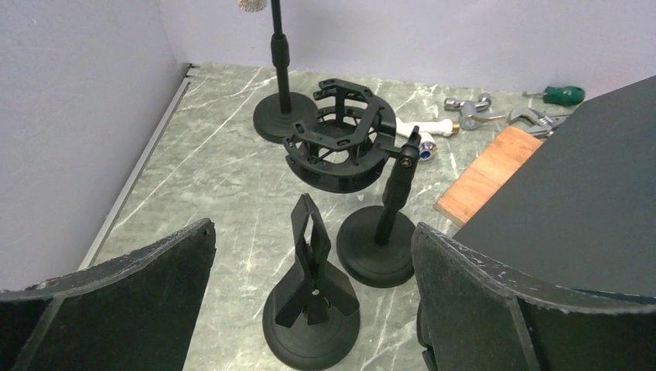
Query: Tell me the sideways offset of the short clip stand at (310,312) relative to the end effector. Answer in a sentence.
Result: With respect to the gripper tips, the lateral displacement of the short clip stand at (310,312) is 0.4 cm to the left.
